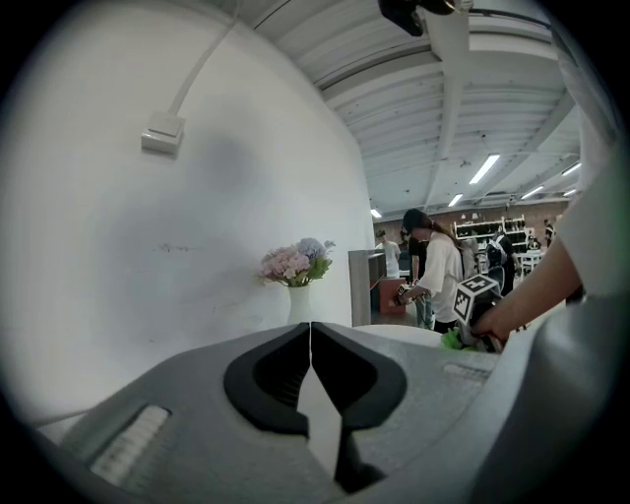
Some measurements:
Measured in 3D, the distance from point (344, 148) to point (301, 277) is 4.8 feet.
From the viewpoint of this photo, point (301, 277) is 1.1 feet away.
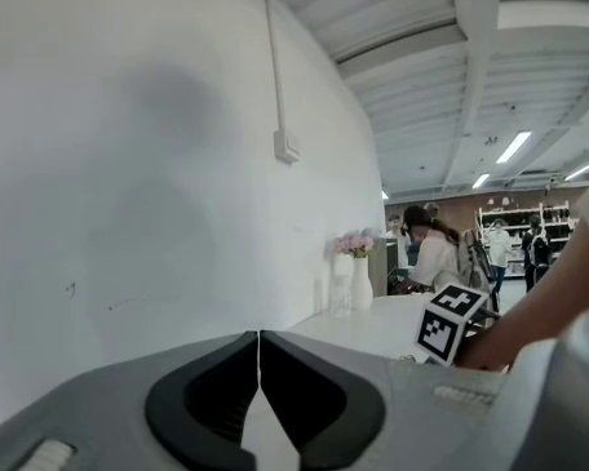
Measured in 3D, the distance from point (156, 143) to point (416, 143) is 12.7 feet.
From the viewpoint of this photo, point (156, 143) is 0.9 feet away.
